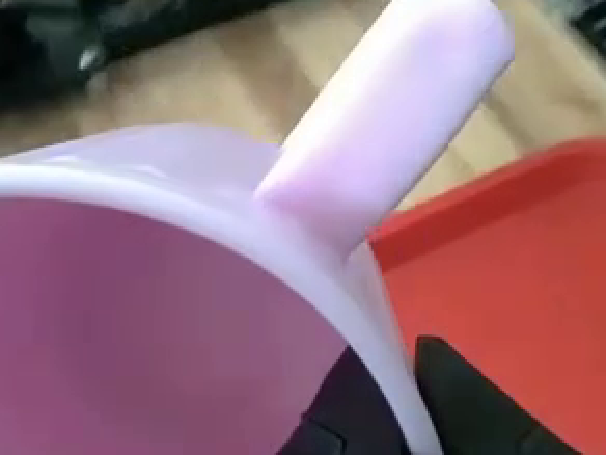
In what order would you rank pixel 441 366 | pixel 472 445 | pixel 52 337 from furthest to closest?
pixel 52 337
pixel 441 366
pixel 472 445

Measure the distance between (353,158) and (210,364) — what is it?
0.253 feet

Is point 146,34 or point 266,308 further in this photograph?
point 146,34

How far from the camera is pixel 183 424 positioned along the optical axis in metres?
0.144

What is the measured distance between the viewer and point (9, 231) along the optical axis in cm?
12.2

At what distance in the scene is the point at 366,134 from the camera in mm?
83

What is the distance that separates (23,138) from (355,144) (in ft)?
1.241

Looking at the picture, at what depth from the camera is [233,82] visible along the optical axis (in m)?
0.443

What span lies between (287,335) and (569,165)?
0.300 metres

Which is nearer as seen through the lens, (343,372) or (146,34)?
(343,372)

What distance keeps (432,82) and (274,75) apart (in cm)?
37.5

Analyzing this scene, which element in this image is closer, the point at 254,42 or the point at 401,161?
the point at 401,161

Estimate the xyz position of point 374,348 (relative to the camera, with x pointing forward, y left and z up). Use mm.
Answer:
(71, -8, -13)

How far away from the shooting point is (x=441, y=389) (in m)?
0.083

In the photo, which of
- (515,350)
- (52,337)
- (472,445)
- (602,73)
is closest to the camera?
(472,445)

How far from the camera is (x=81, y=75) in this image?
421 millimetres

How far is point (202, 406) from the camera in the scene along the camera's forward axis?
14.5cm

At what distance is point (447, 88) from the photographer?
0.081 meters

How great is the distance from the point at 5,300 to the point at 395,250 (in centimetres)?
25.8

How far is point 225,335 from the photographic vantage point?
14.4cm

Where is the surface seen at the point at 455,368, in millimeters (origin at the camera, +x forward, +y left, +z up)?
(89, -21, -19)

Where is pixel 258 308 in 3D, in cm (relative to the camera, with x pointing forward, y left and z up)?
(14.0, 0.9, -1.7)

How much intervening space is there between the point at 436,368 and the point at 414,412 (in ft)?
0.068
